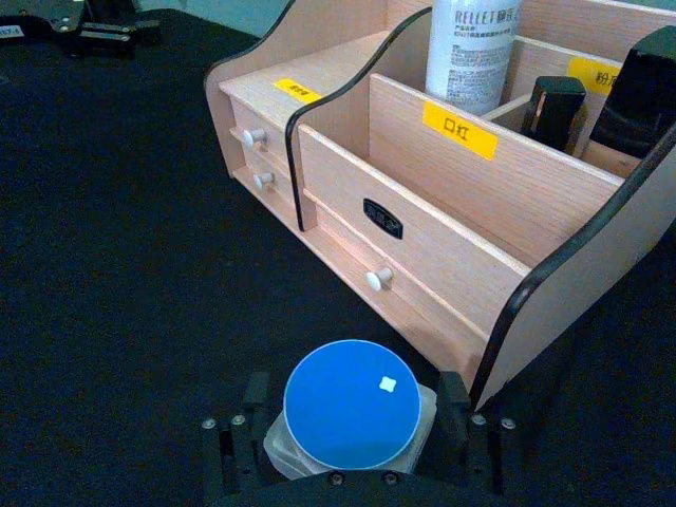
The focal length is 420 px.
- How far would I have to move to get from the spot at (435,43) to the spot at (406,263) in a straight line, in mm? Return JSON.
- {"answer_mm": 120}
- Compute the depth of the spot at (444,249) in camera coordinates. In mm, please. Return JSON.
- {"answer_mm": 188}
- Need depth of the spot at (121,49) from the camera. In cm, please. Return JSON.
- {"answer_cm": 32.8}
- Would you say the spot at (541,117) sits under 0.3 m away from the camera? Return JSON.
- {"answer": true}
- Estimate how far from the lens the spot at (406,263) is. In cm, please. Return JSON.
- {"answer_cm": 22.0}
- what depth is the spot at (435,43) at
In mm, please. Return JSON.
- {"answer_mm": 223}
